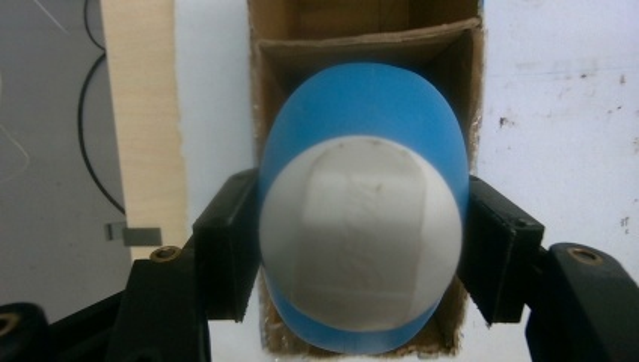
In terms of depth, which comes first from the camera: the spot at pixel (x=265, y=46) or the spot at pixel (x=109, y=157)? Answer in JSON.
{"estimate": "spot at pixel (x=265, y=46)"}
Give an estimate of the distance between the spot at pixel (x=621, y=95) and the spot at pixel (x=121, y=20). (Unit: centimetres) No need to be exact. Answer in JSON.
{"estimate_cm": 47}
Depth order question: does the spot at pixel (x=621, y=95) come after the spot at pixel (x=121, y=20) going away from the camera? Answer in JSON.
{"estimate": false}
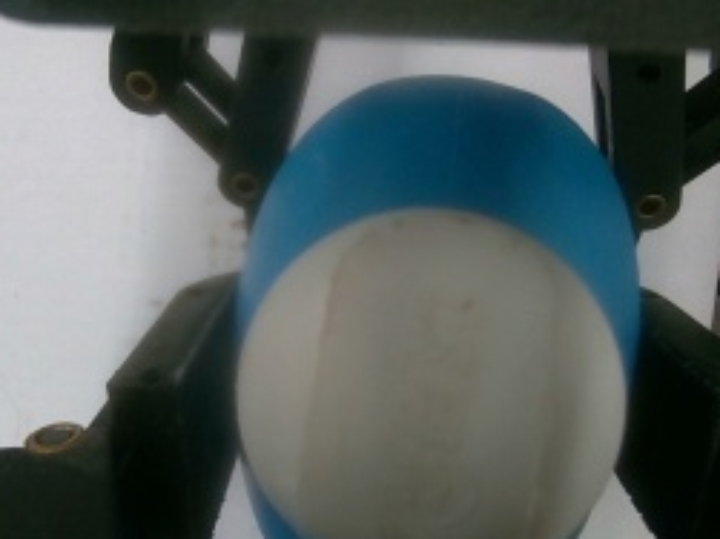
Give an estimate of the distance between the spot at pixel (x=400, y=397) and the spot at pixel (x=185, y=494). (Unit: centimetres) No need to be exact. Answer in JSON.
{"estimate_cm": 3}
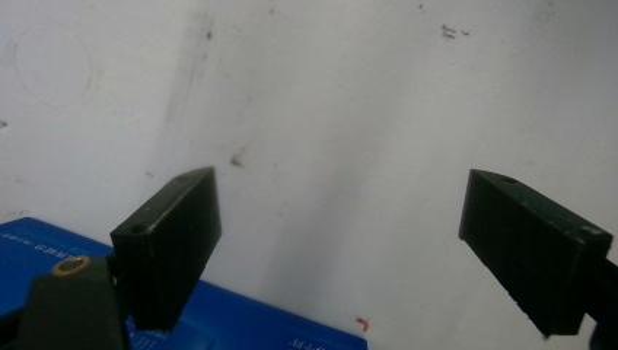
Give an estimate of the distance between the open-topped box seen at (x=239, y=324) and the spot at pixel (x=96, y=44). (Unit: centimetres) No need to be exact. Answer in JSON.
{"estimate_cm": 19}
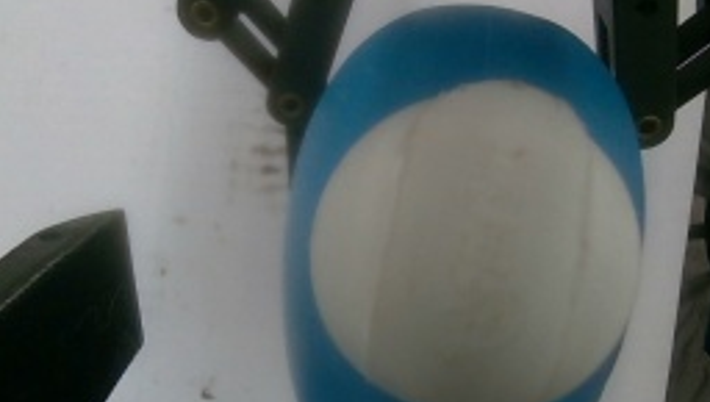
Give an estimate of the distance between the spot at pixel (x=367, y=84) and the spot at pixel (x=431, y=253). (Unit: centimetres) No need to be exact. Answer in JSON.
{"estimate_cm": 4}
